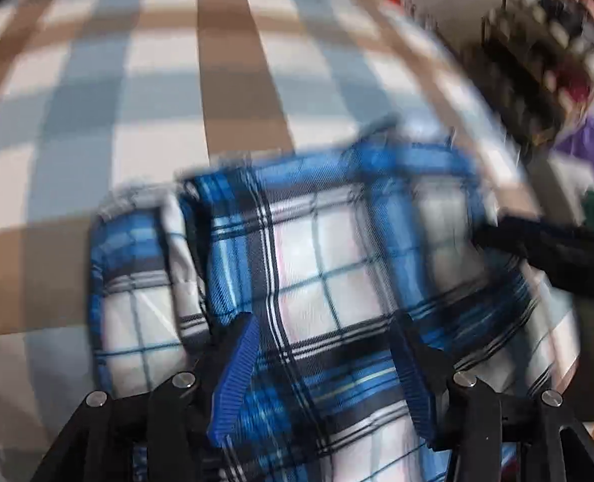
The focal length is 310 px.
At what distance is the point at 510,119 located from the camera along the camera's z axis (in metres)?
1.09

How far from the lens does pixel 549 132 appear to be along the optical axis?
927 millimetres

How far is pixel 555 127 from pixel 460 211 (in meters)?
1.27

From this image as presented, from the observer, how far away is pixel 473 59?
118.0 cm

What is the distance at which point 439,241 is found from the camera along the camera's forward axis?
0.606 feet

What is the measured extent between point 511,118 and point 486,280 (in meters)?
1.35

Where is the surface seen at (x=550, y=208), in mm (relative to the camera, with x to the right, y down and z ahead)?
(367, -50, 343)

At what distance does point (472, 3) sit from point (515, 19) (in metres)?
0.50

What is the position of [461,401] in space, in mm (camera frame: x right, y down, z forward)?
(43, 43, 67)

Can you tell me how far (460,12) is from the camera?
1310 millimetres

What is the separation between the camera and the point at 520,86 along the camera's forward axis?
0.99 m

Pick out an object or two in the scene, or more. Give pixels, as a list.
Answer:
- checked bedspread (162, 66)
- cluttered shelf (564, 42)

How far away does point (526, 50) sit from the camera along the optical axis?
893mm

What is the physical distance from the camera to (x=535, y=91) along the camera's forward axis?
3.092 feet

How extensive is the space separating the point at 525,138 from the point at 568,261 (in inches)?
52.22
